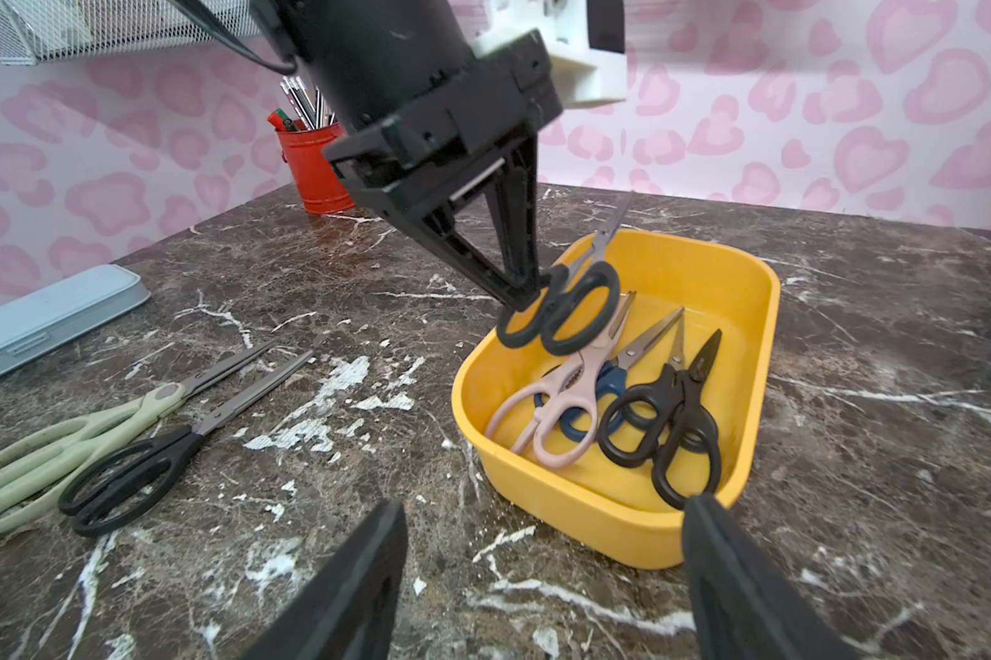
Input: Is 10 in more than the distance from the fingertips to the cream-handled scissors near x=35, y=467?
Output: no
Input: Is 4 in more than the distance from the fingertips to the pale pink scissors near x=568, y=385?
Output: no
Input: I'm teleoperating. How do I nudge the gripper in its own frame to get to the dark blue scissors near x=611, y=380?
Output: 2.1 in right; 4.5 in down; 7.5 in forward
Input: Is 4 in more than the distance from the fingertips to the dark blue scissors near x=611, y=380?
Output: no
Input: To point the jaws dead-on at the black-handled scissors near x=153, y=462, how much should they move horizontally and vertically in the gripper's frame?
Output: 10.4 in left; 5.7 in down
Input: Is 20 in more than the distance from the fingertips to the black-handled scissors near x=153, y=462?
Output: yes
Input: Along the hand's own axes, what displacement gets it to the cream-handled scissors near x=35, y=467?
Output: 14.0 in left; 6.0 in down; 5.8 in forward
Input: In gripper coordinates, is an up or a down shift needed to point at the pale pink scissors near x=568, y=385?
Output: down
